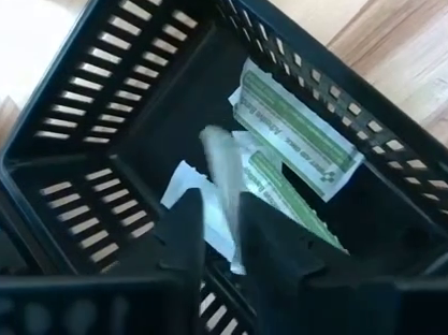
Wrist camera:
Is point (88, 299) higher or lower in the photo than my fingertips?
lower
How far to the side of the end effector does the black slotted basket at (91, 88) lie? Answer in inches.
left by 2.0 in
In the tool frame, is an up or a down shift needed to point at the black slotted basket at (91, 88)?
up
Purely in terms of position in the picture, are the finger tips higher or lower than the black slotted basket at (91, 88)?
lower
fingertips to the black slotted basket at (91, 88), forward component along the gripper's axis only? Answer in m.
0.041 m
